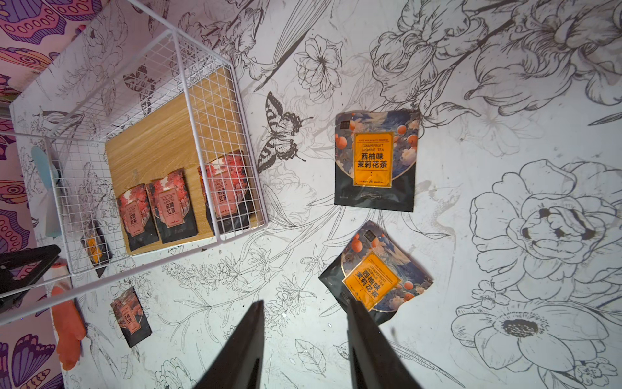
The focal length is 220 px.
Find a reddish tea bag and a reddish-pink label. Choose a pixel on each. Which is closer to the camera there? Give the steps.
Reddish tea bag: pixel (132, 201), depth ≈ 35.6 cm
Reddish-pink label: pixel (171, 214), depth ≈ 32.2 cm
Comparison: 32.2 < 35.6
Answer: reddish-pink label
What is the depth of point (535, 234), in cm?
17.5
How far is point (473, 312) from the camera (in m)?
0.196
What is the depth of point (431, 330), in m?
0.211
